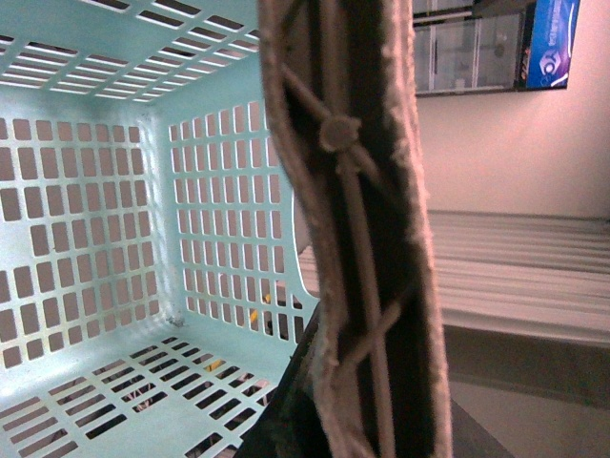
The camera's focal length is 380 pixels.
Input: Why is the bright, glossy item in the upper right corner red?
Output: The item in the upper right corner is not red; it is mainly blue.
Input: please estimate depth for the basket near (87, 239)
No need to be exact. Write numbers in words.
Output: thirty centimetres
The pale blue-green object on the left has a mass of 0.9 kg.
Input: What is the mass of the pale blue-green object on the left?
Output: 0.9 kg
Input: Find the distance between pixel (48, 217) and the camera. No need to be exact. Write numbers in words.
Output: twenty-seven centimetres
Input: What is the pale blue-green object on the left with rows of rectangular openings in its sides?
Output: It is a perforated basket.
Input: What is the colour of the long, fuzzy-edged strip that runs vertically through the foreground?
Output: The strip is brown.
